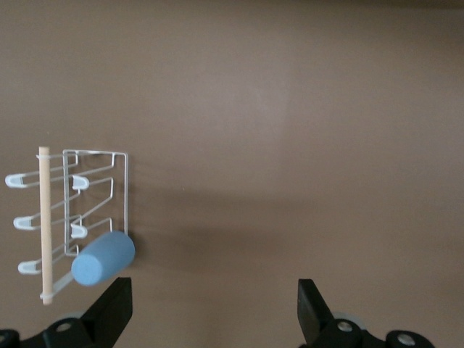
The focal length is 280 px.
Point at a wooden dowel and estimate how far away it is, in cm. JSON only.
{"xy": [45, 225], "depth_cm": 43.4}
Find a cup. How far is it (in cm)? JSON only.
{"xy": [104, 258], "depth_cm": 47.8}
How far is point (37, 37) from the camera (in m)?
0.551
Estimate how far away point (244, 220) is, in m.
0.600
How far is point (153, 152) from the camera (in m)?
0.582
